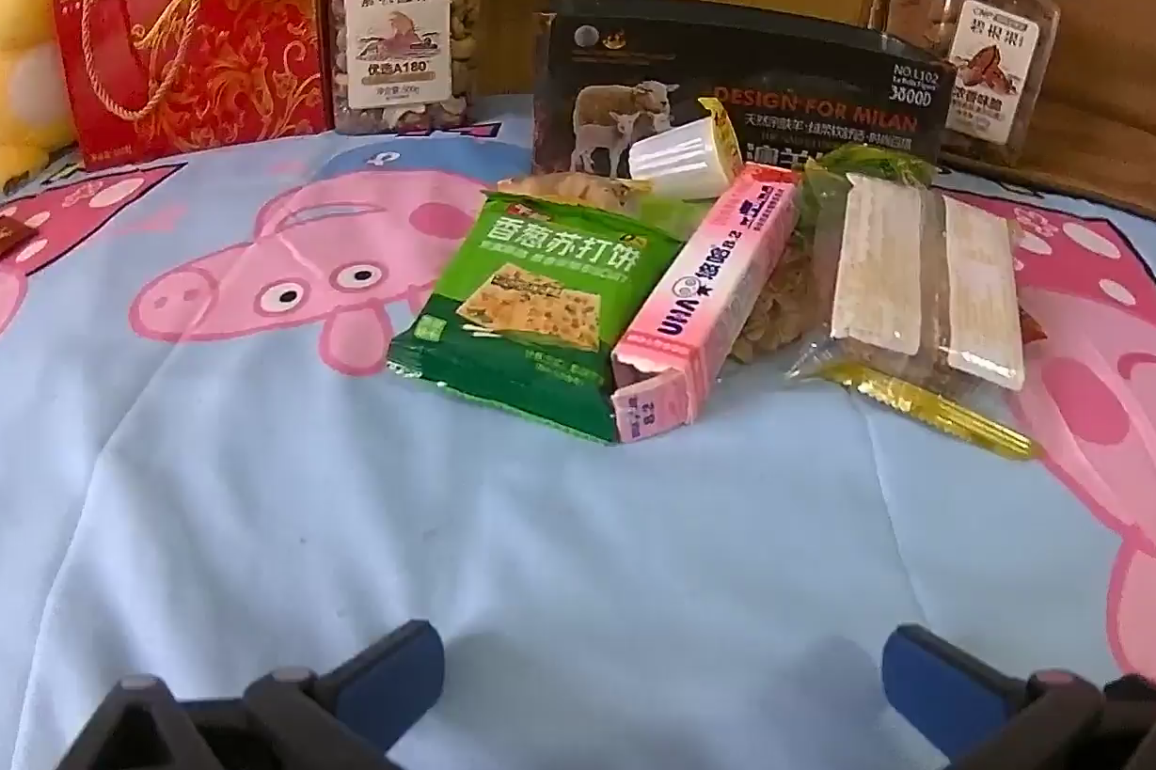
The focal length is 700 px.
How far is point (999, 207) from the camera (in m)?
0.367
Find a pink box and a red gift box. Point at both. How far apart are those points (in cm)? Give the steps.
Pink box: pixel (712, 294), depth ≈ 20.5 cm
Red gift box: pixel (195, 12), depth ≈ 28.1 cm
Difference across the image ≈ 37.5 cm
Depth difference = 28.1 - 20.5 = 7.6 cm
Total distance = √(difference across the image² + depth difference²) = √(37.5² + 7.6²) = 38.3 cm
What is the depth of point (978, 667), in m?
0.107
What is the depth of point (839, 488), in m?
0.192
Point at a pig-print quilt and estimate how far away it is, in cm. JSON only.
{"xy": [562, 539], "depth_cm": 17.0}
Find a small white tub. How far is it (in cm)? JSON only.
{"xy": [684, 153], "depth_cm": 27.7}
